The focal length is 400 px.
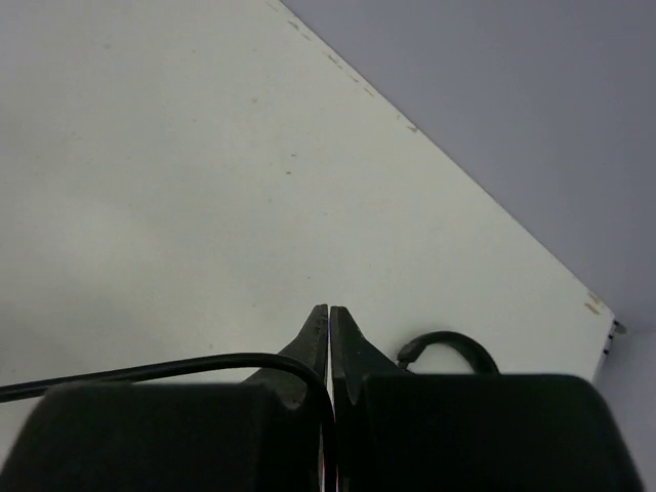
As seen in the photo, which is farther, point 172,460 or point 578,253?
point 578,253

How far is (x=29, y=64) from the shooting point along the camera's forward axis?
1.446 ft

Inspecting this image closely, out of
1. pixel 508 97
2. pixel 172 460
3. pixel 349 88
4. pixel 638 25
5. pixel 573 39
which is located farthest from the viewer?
pixel 349 88

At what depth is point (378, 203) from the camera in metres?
0.547

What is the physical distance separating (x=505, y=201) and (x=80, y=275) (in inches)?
22.27

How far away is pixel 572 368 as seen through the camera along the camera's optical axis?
1.914 feet

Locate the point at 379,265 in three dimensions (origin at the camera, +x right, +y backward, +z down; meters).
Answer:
(0.060, -0.521, 0.022)

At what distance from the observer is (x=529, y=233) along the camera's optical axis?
0.626 metres

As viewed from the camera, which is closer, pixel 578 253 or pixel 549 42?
pixel 549 42

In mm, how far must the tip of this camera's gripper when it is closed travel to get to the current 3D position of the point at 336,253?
357

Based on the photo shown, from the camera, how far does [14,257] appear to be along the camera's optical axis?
0.387 metres

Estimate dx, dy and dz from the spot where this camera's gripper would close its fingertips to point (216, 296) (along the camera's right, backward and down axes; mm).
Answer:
(-125, -293, 29)

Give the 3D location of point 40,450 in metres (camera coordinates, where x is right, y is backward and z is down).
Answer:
(-0.022, -0.031, 0.015)

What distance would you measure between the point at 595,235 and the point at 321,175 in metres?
0.391

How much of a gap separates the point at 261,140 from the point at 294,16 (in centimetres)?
21.9

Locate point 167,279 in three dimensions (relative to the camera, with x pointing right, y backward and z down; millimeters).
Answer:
(-177, -429, 33)

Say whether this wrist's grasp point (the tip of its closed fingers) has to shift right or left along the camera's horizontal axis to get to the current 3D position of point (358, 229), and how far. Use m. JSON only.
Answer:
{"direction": "right", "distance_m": 0.035}

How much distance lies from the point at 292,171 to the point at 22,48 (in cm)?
32.6

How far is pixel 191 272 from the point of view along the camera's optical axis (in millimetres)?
439

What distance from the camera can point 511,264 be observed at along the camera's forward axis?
59.7 centimetres

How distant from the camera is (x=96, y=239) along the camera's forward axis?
41.6 cm

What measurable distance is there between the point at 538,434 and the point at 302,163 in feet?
1.678

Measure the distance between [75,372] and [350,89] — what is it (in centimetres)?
48.7

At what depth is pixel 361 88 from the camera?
59.2 cm

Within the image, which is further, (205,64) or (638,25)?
(205,64)

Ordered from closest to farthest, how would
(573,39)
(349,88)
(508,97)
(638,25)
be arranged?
(638,25) → (573,39) → (508,97) → (349,88)

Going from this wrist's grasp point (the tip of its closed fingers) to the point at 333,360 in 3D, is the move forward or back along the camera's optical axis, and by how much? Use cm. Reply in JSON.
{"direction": "back", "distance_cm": 5.4}
